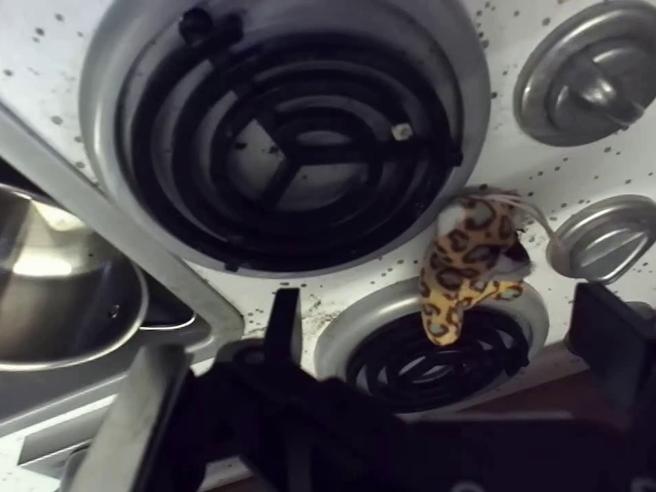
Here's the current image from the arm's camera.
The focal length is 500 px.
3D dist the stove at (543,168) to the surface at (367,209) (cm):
7.2
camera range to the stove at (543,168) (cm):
19.2
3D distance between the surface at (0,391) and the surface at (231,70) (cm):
23.0
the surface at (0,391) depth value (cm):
27.1
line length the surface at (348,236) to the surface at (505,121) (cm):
6.9
